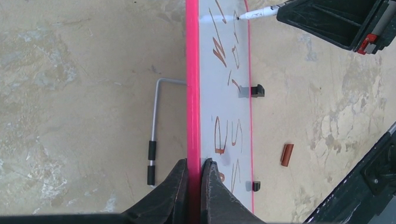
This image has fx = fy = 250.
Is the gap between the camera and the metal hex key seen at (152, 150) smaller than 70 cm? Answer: Yes.
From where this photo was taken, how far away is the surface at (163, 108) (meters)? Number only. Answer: 0.364
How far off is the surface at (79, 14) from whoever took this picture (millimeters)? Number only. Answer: 333
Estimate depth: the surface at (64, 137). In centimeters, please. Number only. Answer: 31.8
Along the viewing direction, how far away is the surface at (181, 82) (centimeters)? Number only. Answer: 37.4
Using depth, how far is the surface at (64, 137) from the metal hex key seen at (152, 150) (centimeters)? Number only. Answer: 10.9
